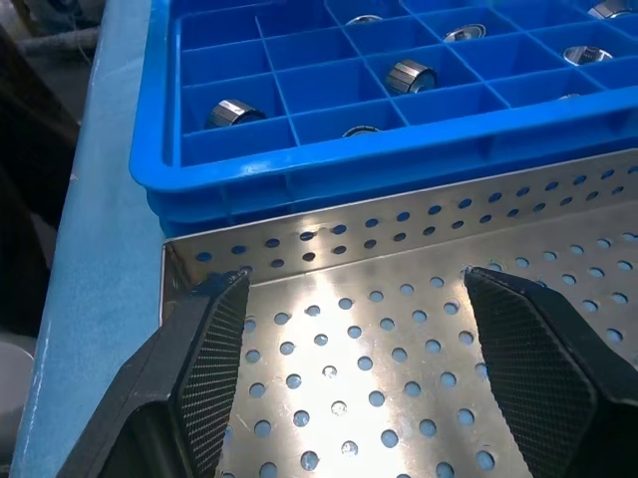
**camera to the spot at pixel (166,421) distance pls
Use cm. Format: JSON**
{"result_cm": 5.9}

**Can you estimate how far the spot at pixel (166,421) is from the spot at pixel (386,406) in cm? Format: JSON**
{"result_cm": 11.6}

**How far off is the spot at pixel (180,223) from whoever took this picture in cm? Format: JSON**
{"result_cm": 17.0}

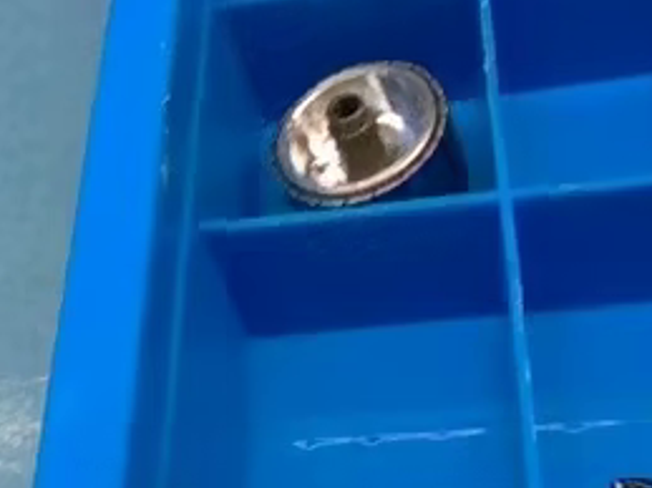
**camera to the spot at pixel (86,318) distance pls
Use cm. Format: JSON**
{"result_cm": 15.5}

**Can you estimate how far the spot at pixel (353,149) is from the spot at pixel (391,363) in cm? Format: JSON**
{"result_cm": 4.3}

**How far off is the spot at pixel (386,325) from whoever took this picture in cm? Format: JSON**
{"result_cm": 20.6}

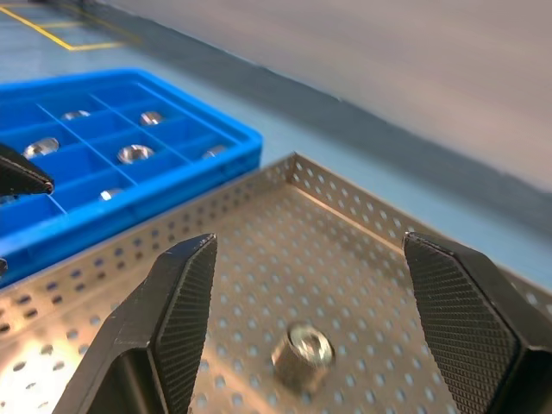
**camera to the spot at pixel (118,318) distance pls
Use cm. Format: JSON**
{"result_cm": 6.3}

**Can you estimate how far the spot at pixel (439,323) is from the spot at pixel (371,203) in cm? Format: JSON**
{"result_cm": 28.3}

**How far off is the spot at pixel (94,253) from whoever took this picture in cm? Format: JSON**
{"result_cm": 24.5}

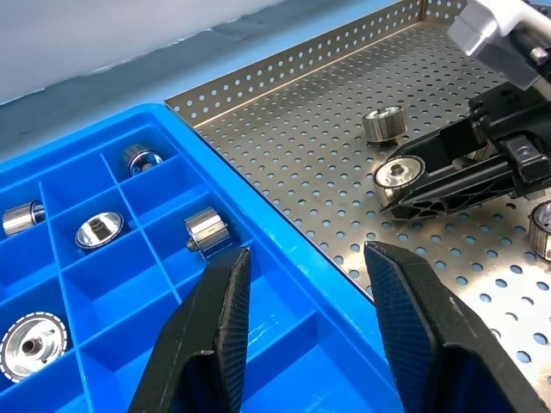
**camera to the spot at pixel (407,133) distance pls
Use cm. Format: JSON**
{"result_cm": 33.6}

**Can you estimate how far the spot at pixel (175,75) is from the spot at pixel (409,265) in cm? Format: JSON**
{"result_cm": 54.2}

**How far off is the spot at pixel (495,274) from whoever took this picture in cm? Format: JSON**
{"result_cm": 22.1}

